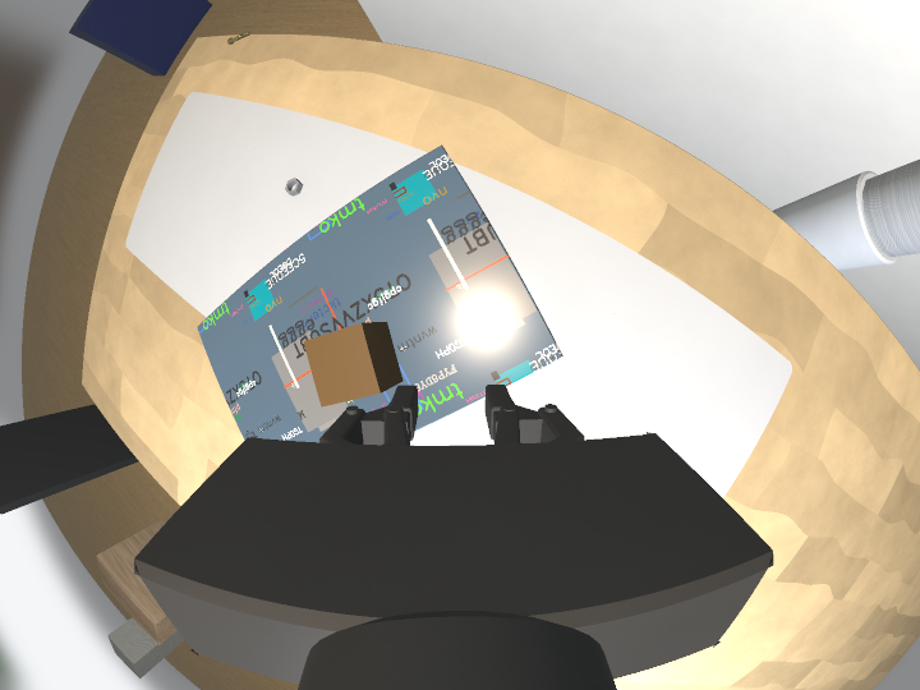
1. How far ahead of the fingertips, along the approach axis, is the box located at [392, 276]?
Looks like 42 millimeters.
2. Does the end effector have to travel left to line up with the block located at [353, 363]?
Yes.
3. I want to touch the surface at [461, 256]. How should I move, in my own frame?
Travel 5 millimeters to the right, 61 millimeters up and 36 millimeters forward.
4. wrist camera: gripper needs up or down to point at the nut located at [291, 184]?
Up.
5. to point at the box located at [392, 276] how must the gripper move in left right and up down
You'd go 30 millimeters to the left and 51 millimeters up.
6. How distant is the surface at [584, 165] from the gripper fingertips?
About 192 millimeters.
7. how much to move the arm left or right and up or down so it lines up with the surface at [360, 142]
I'd say 72 millimeters to the left and 157 millimeters up.
